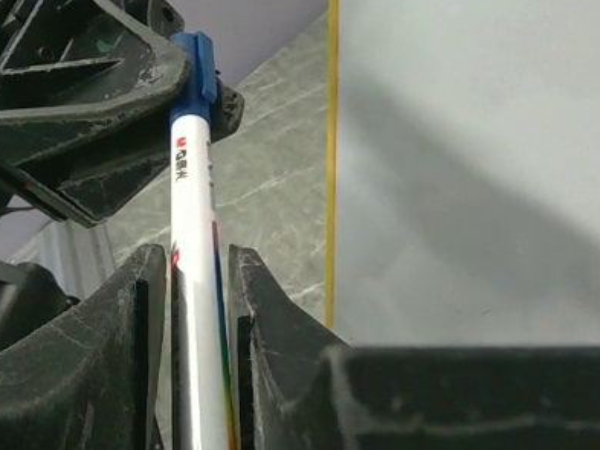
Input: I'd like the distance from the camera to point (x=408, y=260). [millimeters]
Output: 317 millimeters
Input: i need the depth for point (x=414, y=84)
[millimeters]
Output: 291 millimeters
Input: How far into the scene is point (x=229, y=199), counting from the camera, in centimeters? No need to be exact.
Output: 62 centimeters
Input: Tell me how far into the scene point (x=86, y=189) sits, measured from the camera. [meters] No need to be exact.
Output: 0.21 meters
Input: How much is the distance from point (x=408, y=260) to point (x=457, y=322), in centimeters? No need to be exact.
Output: 4 centimeters
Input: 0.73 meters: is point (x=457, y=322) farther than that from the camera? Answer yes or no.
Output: no
